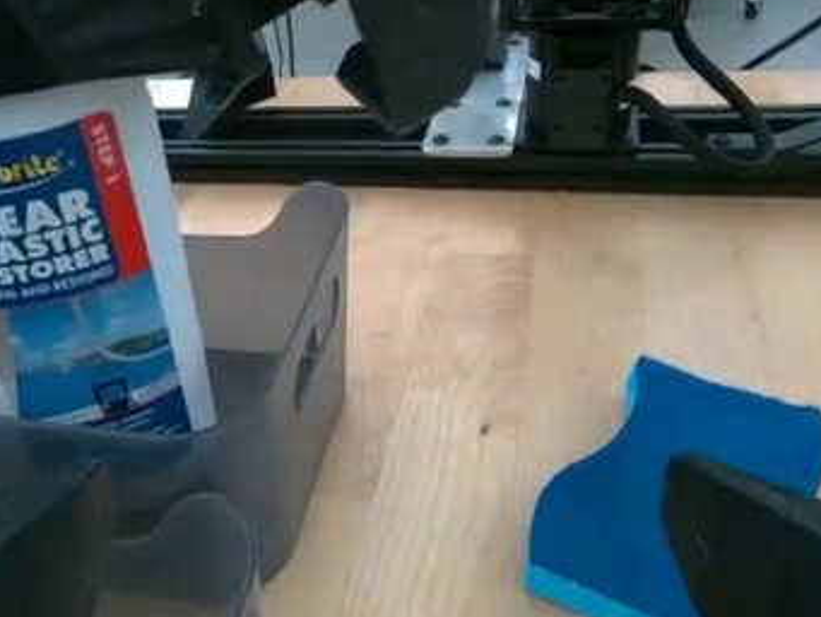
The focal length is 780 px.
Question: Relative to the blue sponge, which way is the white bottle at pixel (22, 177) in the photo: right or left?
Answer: left

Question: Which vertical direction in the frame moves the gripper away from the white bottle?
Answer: down

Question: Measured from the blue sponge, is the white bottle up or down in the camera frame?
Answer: up

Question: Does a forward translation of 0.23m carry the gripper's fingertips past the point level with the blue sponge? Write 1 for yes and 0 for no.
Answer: 1

